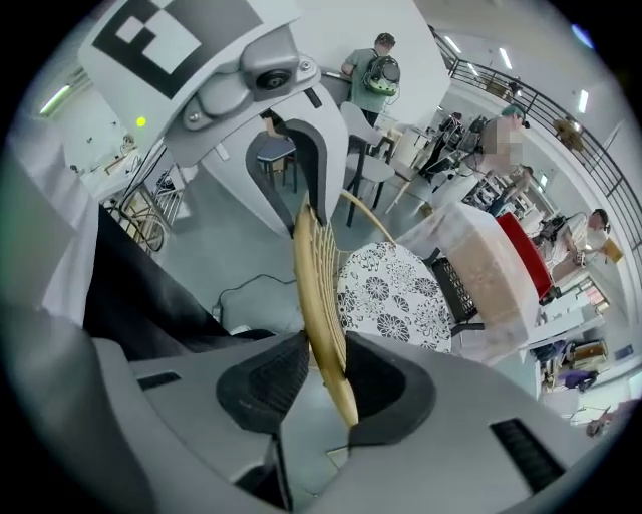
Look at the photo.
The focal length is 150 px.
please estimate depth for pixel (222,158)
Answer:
0.077 m
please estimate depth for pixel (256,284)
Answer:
0.806 m
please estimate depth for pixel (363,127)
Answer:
0.896 m
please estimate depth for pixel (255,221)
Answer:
1.030 m
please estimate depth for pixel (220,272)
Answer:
0.788 m
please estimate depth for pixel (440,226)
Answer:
0.569 m
